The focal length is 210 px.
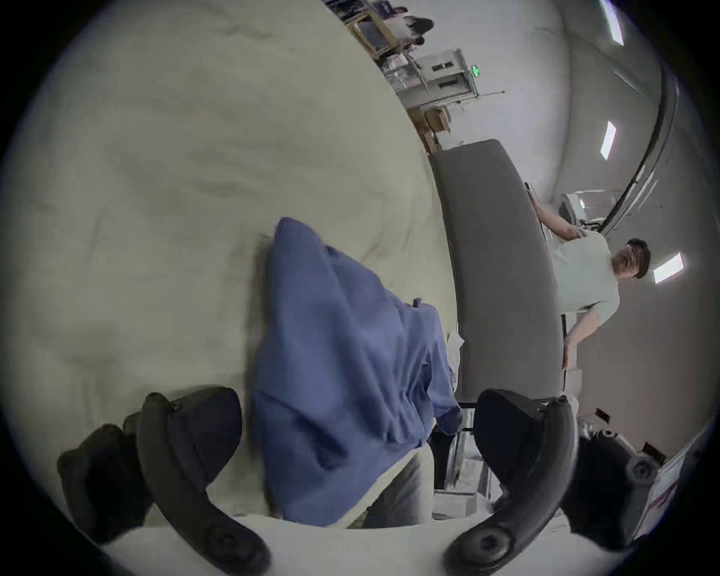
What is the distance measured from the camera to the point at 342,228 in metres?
0.200

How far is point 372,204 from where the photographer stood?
0.890 feet

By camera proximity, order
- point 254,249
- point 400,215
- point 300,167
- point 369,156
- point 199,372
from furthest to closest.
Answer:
point 400,215, point 369,156, point 300,167, point 254,249, point 199,372

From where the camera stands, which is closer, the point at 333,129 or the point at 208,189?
the point at 208,189

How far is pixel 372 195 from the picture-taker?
0.900 ft

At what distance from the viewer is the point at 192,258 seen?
0.270 feet

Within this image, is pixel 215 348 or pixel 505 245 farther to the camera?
pixel 505 245

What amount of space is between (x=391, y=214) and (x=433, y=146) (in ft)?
18.216

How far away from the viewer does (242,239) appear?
0.108 m

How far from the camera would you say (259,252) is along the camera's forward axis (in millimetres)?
118

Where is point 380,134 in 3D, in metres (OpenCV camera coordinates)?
(0.043, -0.328, 0.374)

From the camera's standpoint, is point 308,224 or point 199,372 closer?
point 199,372

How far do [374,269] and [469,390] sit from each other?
866mm

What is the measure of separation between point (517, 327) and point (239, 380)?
1001 mm

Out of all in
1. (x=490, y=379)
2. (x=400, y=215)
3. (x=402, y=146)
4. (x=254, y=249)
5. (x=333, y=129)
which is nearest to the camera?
(x=254, y=249)

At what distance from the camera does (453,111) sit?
4.309m

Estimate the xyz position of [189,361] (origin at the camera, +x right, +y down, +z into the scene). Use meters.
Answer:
(-0.078, 0.033, 0.074)

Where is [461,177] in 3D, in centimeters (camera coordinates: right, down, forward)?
(59.1, -65.5, 104.7)

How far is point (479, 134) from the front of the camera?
4.957 metres

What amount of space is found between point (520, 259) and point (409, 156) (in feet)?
2.238

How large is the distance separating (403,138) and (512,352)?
94.1cm

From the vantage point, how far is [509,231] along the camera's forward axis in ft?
2.781

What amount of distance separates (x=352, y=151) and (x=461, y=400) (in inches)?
39.44
